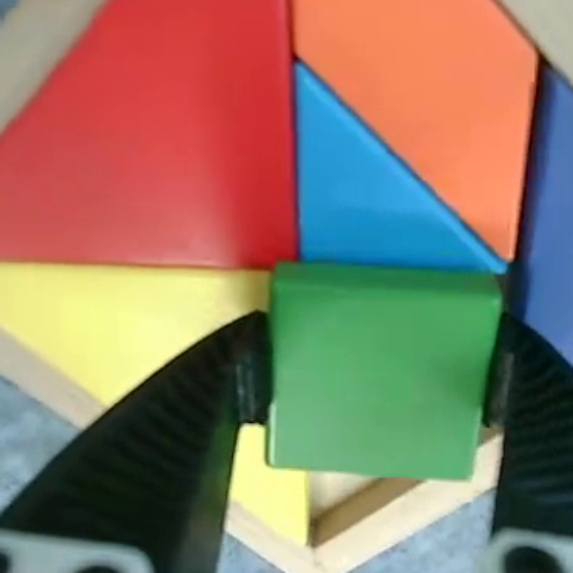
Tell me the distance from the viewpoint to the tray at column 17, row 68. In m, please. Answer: about 0.107 meters
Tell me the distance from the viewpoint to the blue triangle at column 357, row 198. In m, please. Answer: about 0.112 meters
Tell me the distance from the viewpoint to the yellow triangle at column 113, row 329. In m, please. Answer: about 0.128 meters
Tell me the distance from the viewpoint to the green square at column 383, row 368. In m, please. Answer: about 0.113 meters
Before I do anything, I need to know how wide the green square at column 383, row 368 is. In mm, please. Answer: about 35 millimeters
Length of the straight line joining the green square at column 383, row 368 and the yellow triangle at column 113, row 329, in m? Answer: about 0.051 meters
